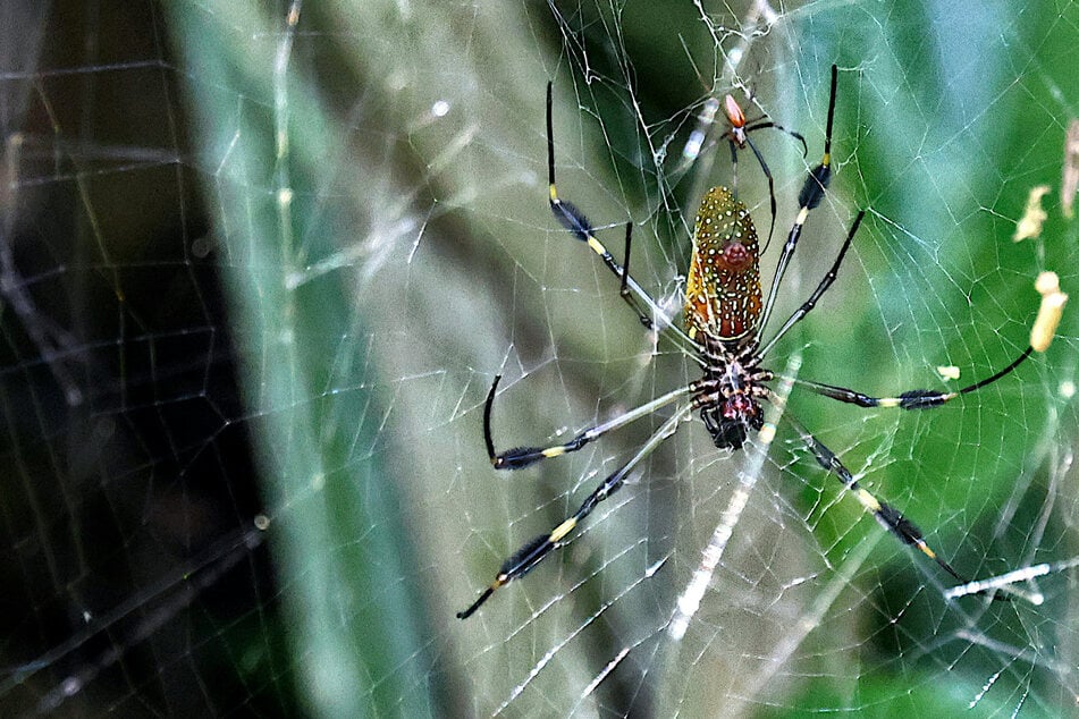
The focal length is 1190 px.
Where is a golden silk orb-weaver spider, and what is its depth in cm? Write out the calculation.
Pixel: (725, 355)
Endpoints: (489, 455), (1065, 296)
Size in pixels = sqrt((1065 - 489)^2 + (455 - 296)^2) = 598 px
True size ≈ 9.3 cm
Distance = focal length * true size / size in pixels = 1190 * 9.3 / 598 = 18.5 cm
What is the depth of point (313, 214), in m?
0.146
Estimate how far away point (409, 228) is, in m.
0.153
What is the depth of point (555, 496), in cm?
18.2
